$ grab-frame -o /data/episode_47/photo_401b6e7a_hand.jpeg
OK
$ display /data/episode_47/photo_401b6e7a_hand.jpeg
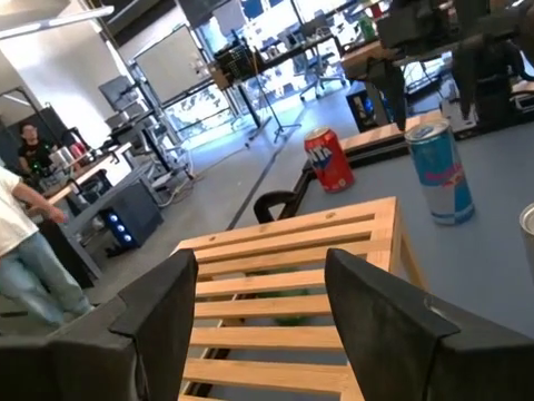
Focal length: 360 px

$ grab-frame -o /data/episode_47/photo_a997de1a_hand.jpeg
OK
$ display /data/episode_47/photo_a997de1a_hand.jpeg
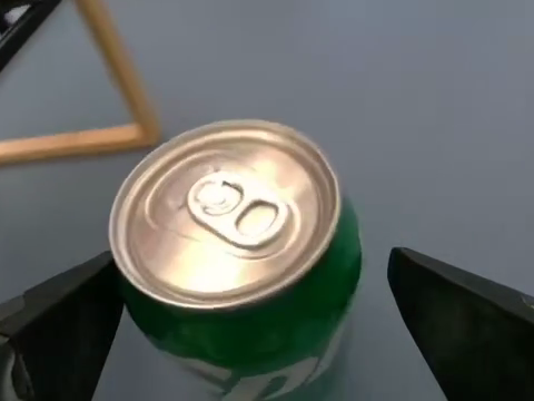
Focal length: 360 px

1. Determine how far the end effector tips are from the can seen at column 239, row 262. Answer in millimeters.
33 mm
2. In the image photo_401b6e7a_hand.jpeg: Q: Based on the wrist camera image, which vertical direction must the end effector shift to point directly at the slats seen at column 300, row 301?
down
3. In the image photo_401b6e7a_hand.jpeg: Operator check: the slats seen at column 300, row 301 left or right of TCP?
right
